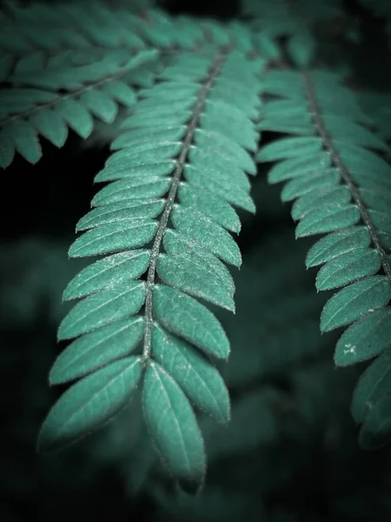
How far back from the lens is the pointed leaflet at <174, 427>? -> ~0.071 meters
